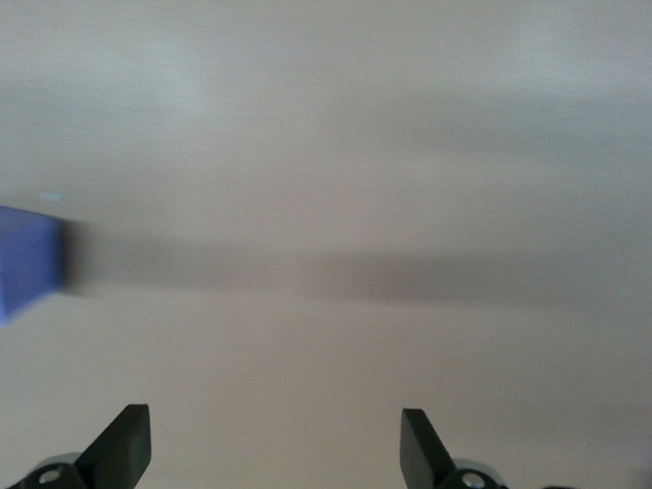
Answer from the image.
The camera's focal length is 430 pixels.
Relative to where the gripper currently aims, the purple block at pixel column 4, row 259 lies 17.5 centimetres to the left and 5.9 centimetres up.
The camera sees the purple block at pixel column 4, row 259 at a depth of 26.3 centimetres.
